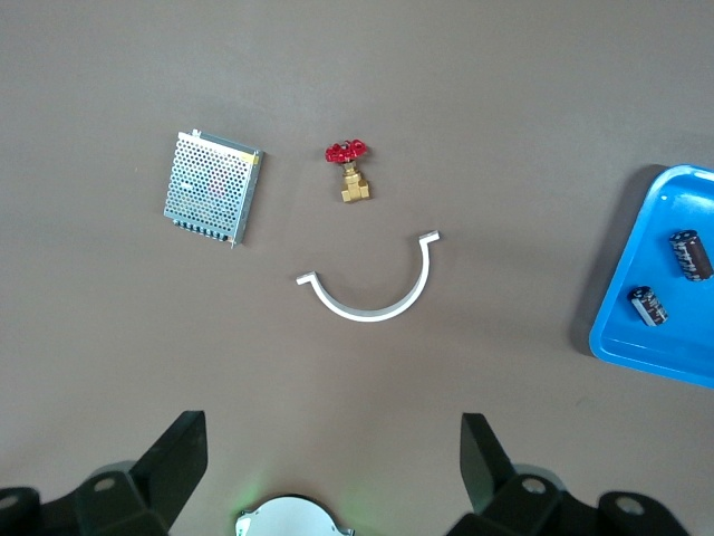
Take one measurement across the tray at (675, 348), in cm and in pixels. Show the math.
Physical size ≈ 24.6 cm
Edges: (652, 185), (652, 372)
Size in the image = 372 - 185 = 187 px
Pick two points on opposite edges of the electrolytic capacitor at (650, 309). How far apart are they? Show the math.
Physical size ≈ 5.5 cm
Edges: (636, 288), (660, 324)
Size in the image = √((660 - 636)² + (324 - 288)²) = 43 px
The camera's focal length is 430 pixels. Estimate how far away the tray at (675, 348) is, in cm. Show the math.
Distance = focal length · physical size / size in the image = 430 · 24.6 / 187 = 56.6 cm
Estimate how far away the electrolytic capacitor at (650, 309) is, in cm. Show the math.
Distance = focal length · physical size / size in the image = 430 · 5.5 / 43 = 55.0 cm
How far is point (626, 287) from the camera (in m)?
0.576
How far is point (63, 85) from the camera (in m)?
0.565
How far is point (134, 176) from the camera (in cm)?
58.8
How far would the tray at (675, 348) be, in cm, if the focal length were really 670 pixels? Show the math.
Distance = focal length · physical size / size in the image = 670 · 24.6 / 187 = 88.1 cm
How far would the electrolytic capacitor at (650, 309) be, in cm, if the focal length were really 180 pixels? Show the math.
Distance = focal length · physical size / size in the image = 180 · 5.5 / 43 = 23.0 cm
